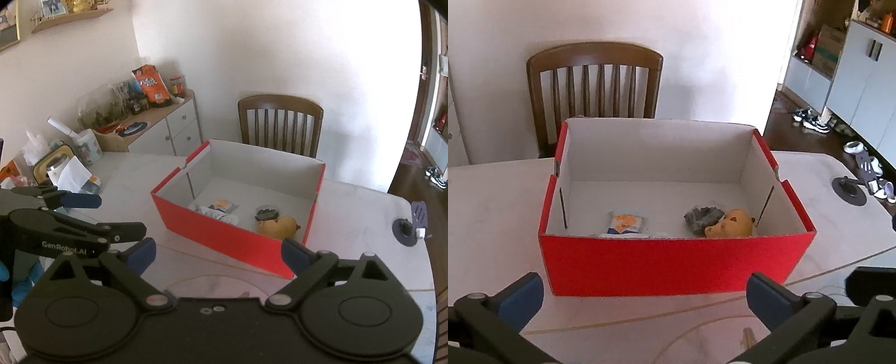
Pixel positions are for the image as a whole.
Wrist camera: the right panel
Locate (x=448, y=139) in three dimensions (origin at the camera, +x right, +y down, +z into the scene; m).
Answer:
(-0.718, -0.149, 0.859)

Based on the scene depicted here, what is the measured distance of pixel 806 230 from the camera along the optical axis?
12.91 inches

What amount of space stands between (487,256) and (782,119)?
8.585 ft

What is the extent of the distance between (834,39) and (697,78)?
6.023 ft

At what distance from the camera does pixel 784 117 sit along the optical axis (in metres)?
2.62

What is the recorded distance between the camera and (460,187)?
0.44 metres

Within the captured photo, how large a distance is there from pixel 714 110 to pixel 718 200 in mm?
900

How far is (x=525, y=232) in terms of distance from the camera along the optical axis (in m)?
0.39

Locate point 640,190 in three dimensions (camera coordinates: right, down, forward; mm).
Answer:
(-48, 12, 488)

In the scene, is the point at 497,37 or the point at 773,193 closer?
the point at 773,193

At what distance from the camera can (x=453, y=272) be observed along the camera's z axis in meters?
0.32

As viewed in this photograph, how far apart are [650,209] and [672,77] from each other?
836 millimetres

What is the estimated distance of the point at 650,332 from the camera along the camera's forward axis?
31.6cm

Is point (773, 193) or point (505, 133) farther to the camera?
point (505, 133)

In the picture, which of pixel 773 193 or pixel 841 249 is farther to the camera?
pixel 841 249

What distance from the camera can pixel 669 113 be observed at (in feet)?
4.18

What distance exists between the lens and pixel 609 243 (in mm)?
273
